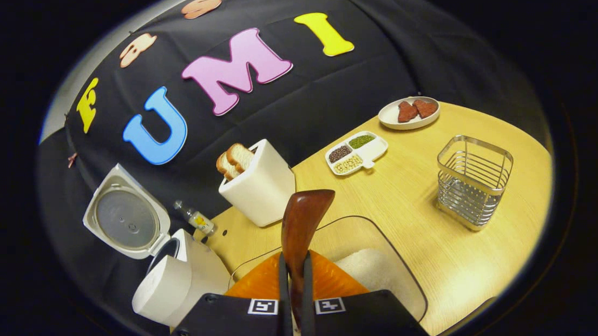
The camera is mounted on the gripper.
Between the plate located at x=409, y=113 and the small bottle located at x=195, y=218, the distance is 803 millimetres.
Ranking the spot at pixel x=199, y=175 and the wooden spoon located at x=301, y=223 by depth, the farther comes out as the spot at pixel x=199, y=175.
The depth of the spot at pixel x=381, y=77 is 626 millimetres.
